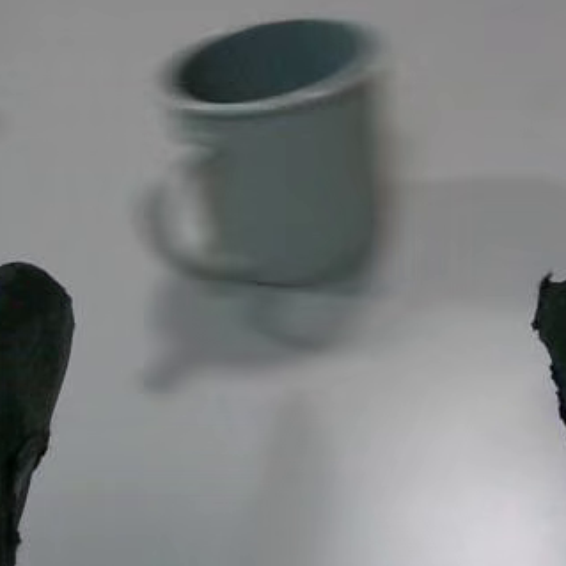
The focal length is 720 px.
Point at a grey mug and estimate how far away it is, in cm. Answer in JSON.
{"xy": [275, 146], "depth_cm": 24.0}
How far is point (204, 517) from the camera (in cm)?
20.9
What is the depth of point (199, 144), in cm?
24.5
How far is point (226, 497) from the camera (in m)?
0.213
